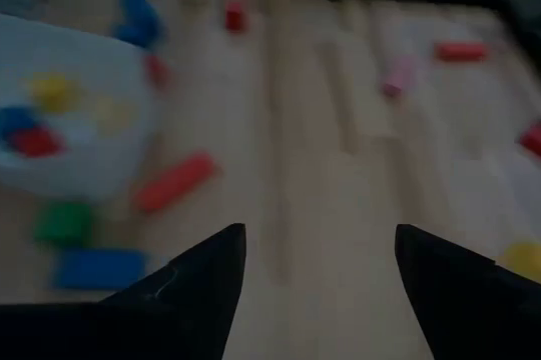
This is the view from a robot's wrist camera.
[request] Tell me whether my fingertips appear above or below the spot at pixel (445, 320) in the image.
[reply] Above
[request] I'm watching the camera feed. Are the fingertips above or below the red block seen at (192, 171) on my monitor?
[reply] Below
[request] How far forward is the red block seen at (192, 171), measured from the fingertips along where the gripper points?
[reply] About 19.6 centimetres
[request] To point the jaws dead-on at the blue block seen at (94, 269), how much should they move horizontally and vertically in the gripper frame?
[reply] Left 16.3 centimetres, down 9.6 centimetres
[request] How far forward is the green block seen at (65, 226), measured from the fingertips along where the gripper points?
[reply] About 12.5 centimetres
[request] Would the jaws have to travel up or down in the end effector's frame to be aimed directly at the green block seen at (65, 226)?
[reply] Down
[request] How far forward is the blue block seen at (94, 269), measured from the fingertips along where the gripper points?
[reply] About 11.3 centimetres
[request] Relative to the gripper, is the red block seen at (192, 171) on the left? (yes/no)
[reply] Yes
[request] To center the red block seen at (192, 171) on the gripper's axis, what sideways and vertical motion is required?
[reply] Left 10.5 centimetres, down 4.4 centimetres
